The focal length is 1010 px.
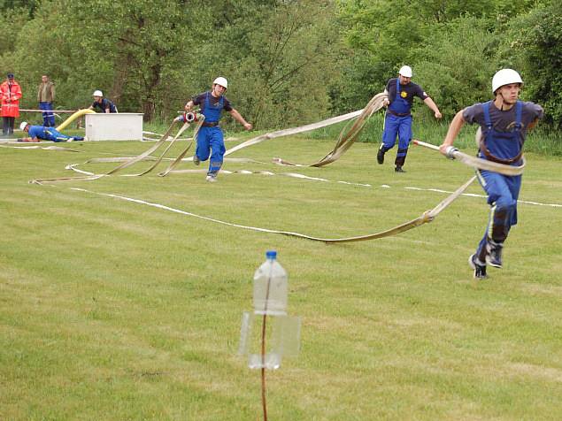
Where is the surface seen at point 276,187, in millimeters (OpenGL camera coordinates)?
(-77, 393, -17609)

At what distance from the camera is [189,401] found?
18.4ft

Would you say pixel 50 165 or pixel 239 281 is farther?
pixel 50 165

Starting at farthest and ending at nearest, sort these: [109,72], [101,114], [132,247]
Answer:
[109,72] → [101,114] → [132,247]

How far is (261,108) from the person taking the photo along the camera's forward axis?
51.9 meters

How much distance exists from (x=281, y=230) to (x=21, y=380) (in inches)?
257

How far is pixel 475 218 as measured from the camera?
13.5 m

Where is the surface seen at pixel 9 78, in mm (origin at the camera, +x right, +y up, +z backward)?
(-9376, 4566, -34875)

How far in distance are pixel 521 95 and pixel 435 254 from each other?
18.2 meters

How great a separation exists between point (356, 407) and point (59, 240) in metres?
6.37

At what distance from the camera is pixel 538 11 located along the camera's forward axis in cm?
2678

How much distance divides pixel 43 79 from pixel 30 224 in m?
24.0

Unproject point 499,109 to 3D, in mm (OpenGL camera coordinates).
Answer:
(1985, 920, -9180)

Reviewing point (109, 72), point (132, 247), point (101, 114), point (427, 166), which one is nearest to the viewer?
point (132, 247)

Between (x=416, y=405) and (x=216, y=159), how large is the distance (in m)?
13.3

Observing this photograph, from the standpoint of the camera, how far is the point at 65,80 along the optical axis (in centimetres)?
6322

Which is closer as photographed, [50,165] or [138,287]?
[138,287]

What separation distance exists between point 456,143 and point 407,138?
678 centimetres

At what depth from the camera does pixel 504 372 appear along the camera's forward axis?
6227mm

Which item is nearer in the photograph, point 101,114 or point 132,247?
point 132,247

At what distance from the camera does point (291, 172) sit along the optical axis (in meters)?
21.2

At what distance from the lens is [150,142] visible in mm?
32156

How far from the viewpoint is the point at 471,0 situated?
156 feet
